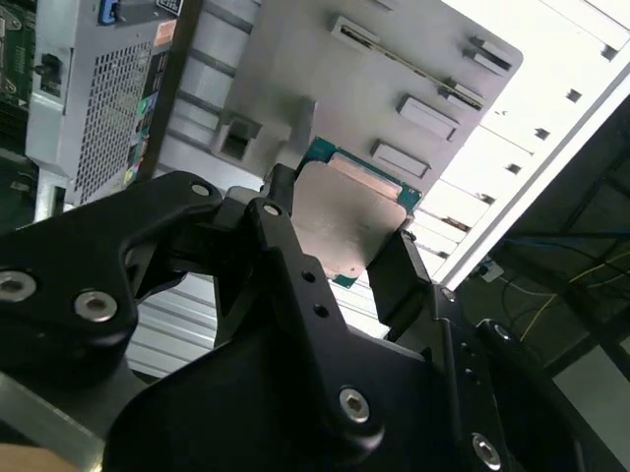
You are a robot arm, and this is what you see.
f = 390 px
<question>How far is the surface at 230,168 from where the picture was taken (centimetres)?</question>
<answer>39.7</answer>
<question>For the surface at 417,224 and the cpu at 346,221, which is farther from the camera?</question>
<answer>surface at 417,224</answer>
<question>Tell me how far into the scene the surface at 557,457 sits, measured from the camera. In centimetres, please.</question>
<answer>8.3</answer>
